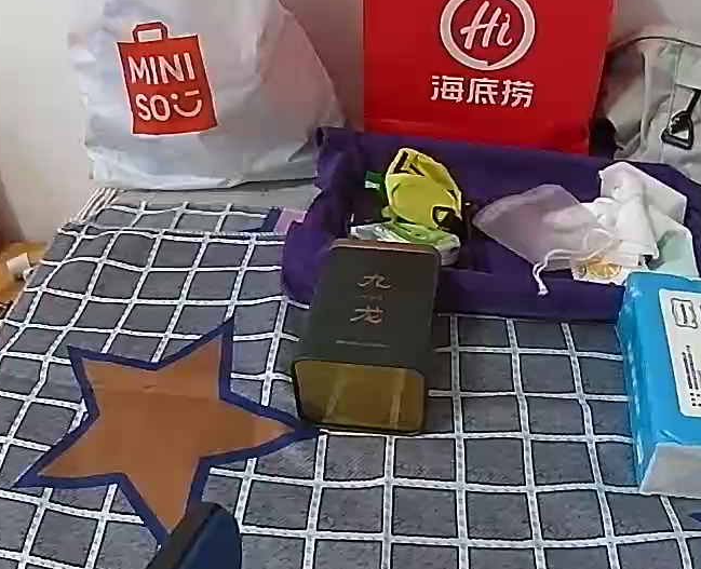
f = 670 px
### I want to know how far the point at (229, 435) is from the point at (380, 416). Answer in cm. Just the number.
9.8

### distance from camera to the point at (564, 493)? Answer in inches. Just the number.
14.5

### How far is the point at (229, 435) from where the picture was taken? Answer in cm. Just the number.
41.2

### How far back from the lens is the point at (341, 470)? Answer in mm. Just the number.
391

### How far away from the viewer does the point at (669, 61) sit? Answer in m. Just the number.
0.572

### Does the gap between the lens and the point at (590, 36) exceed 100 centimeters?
no

